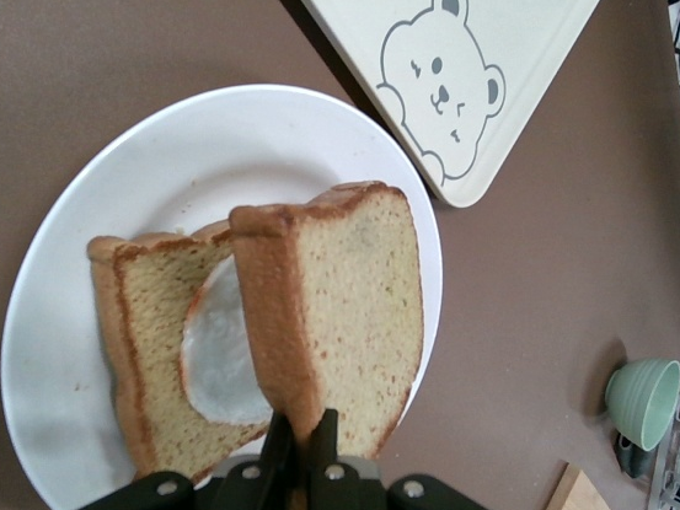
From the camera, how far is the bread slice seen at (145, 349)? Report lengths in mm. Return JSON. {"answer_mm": 183}
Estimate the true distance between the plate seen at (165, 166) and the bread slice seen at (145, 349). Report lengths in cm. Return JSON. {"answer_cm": 7.1}
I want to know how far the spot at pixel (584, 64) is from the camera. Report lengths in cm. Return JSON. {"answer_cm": 42.5}
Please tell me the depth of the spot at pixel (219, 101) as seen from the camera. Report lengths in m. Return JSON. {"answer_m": 0.188}
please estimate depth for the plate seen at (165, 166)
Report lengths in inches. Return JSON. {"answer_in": 7.2}
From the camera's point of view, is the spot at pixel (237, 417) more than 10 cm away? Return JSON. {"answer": true}
